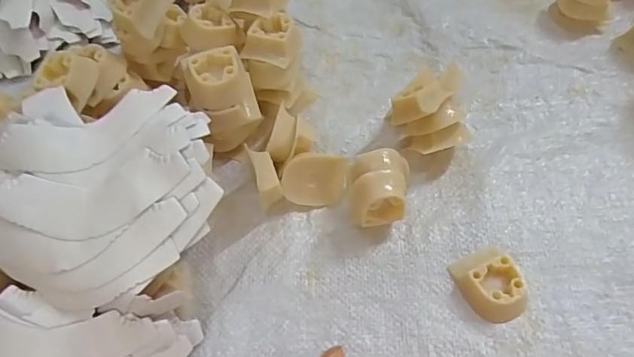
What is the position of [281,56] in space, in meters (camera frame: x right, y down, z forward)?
(-0.026, -0.088, 0.329)

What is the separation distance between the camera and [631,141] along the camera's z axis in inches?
13.77

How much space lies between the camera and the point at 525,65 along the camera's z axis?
0.389 metres

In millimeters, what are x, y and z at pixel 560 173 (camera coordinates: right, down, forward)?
(183, -4, 341)

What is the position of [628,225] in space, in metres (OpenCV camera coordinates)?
(0.216, 0.033, 0.315)

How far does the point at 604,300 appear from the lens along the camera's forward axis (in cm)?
29.2

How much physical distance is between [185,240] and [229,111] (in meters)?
0.092

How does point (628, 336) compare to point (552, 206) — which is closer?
point (628, 336)

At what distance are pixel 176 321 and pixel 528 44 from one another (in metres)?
0.364

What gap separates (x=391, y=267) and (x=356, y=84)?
0.171 m

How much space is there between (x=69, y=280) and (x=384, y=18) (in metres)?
0.349

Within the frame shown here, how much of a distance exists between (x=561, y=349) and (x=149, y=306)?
0.805 feet

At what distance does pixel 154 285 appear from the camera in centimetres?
25.9

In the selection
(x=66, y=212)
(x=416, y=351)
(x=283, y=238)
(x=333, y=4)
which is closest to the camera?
(x=66, y=212)

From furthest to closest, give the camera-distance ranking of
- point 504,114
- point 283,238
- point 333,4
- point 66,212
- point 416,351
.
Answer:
point 333,4 → point 504,114 → point 283,238 → point 416,351 → point 66,212

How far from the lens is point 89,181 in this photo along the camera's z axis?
0.261 m

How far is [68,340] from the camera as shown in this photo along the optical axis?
10.07 inches

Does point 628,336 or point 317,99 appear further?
point 317,99

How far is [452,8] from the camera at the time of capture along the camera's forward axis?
1.402ft

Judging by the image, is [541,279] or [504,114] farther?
[504,114]

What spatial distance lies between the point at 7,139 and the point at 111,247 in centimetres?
9.8

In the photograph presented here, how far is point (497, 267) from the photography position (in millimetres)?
292

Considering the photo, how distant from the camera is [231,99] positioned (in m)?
0.299
